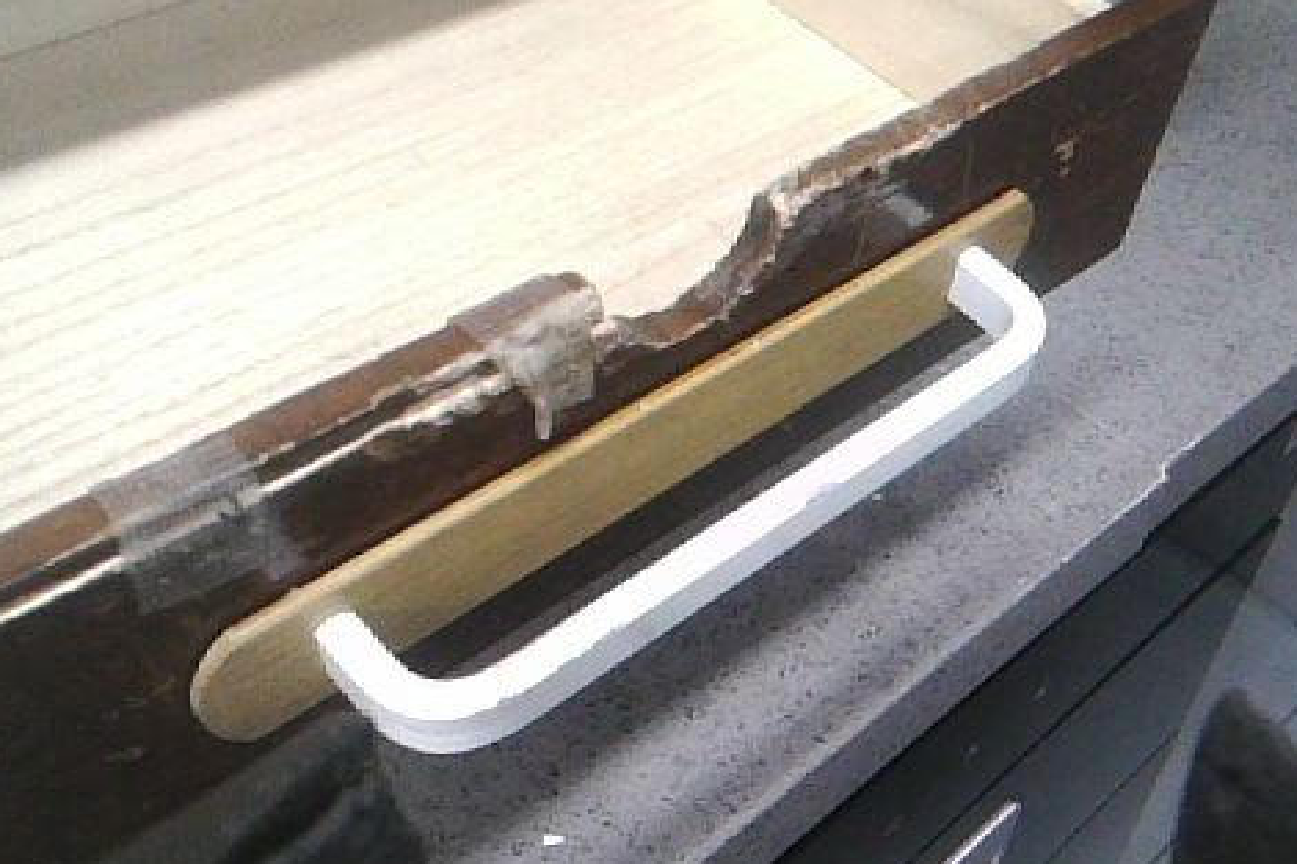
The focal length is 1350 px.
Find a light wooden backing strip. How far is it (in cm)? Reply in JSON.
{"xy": [448, 564], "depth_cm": 23.2}
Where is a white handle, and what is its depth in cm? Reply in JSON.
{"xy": [440, 716], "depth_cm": 21.3}
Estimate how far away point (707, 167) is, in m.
0.356
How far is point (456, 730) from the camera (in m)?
0.215
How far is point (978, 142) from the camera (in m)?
0.276
